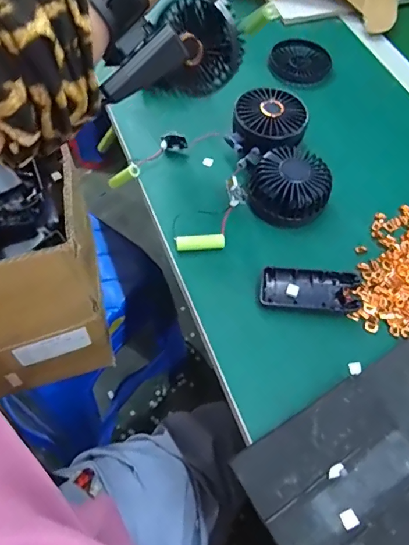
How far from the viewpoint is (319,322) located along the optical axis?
45.5cm

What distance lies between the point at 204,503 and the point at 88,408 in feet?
1.227

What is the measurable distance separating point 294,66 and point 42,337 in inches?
19.03

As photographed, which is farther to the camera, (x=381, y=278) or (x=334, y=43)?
(x=334, y=43)

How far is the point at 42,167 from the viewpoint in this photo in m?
0.573

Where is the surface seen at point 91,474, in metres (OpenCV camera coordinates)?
(-0.130, 0.232, 0.519)

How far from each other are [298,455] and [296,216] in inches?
9.36

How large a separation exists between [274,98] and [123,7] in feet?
0.908

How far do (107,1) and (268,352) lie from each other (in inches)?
13.37

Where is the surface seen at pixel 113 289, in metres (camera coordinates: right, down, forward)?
(-0.140, 0.026, 0.689)

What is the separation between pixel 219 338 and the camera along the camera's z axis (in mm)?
479

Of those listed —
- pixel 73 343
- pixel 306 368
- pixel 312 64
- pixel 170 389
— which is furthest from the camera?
pixel 170 389

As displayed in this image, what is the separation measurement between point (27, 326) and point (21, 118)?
243 millimetres

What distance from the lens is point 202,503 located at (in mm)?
553

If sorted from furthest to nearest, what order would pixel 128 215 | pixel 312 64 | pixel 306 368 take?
pixel 128 215
pixel 312 64
pixel 306 368

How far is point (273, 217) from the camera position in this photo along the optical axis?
0.480 metres

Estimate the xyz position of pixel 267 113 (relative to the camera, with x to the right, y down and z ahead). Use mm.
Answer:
(73, -183, 519)

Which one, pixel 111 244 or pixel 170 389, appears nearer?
pixel 111 244

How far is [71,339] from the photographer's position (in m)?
0.503

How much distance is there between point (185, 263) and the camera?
18.68 inches

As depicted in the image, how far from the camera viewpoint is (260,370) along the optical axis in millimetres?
469

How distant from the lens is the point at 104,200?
1.400 metres

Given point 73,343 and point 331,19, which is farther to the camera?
point 331,19
